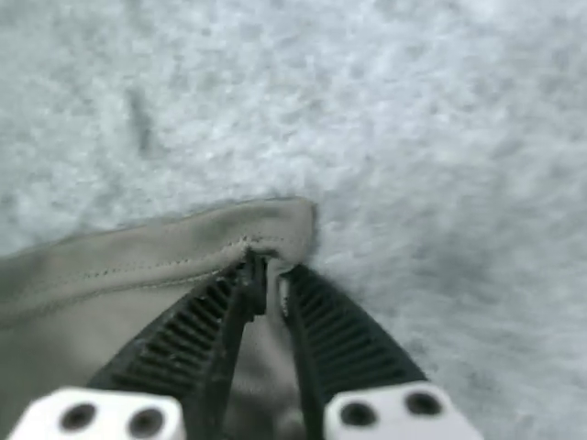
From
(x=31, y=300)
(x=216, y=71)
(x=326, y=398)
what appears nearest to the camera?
(x=326, y=398)

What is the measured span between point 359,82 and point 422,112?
1.8 cm

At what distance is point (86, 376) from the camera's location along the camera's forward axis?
0.14m

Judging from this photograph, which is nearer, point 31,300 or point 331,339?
point 331,339

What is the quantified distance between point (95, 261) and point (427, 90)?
0.356 ft

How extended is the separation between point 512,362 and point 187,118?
4.79 inches

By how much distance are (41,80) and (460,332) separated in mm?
137

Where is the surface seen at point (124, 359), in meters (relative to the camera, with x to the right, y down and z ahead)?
(-0.034, 0.031, 0.088)

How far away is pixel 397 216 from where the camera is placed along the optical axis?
11.6cm

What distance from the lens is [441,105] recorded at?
10.4 centimetres

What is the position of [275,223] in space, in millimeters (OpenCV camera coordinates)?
(-4, 3, 120)

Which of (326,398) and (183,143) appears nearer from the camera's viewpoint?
(326,398)

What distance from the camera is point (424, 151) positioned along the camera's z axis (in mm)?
109

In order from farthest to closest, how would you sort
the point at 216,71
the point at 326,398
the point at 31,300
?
the point at 31,300 > the point at 216,71 > the point at 326,398

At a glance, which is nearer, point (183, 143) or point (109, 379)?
point (109, 379)

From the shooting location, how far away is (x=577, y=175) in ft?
0.35

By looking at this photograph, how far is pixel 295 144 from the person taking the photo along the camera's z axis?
11.0 centimetres

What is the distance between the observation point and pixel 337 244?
12.0 centimetres

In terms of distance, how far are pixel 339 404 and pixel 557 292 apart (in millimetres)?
83

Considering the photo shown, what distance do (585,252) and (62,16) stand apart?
0.15 metres

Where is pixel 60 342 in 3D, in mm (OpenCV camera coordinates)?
(-76, 43, 140)

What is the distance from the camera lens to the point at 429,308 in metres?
0.12

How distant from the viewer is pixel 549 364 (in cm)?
13.0
